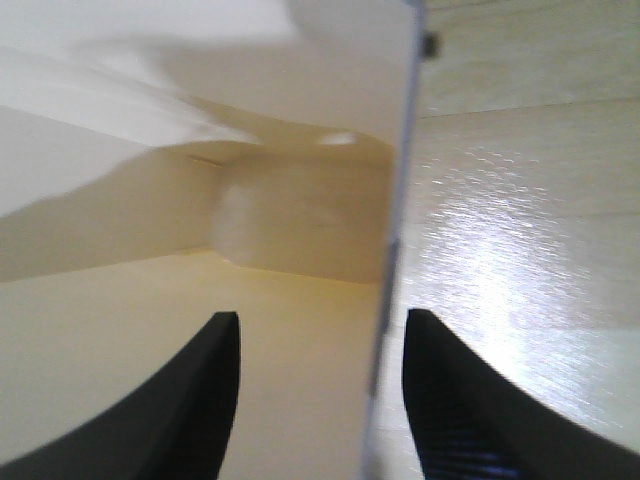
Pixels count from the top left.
Going by depth from the camera, is the spot at pixel x=452, y=163 the nearer one relative to the spot at pixel x=130, y=451?
no

So how far is the spot at pixel x=130, y=451 from the spot at pixel x=518, y=223, in mm? Digits only.
552

Could you figure out which of the spot at pixel x=34, y=180 and the spot at pixel x=518, y=223 is farther away?
spot at pixel x=518, y=223

What is the direct line distance between the spot at pixel x=452, y=163 and the spot at pixel x=202, y=51, in mm? Digits only.
397

Tell me which of the spot at pixel x=16, y=367 and the spot at pixel x=202, y=51 is more distant from the lens.
spot at pixel x=16, y=367

how far away is the spot at pixel x=423, y=247 from the camera in this shot
Measure in mm. Digits only.
561

